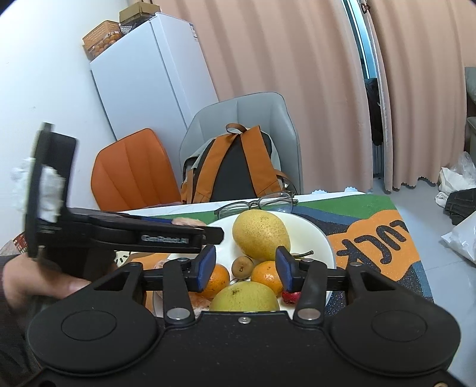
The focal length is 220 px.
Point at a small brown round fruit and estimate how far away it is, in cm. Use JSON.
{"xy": [242, 268], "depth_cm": 23.5}
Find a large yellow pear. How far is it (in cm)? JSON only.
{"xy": [258, 231], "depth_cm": 24.4}
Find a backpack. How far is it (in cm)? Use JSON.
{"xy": [233, 167], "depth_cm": 66.7}
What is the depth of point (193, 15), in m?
1.07
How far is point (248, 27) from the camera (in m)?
1.06
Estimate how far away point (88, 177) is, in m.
0.96
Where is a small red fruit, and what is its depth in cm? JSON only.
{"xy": [291, 299], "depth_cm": 19.4}
